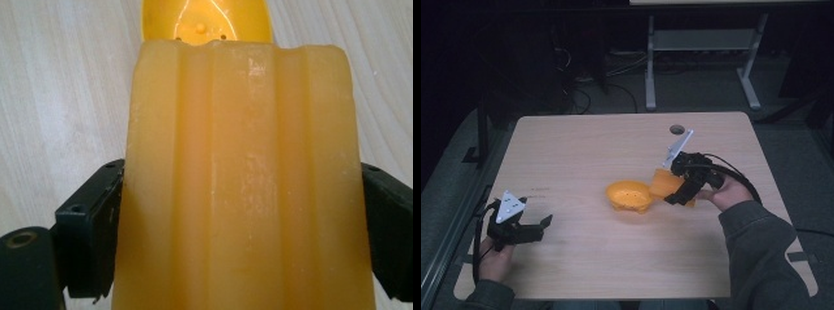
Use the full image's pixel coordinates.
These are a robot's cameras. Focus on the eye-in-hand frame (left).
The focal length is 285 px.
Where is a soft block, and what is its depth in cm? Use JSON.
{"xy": [239, 186], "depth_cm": 7.6}
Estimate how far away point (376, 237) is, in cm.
7.5
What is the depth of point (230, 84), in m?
0.082
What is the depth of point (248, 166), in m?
0.077
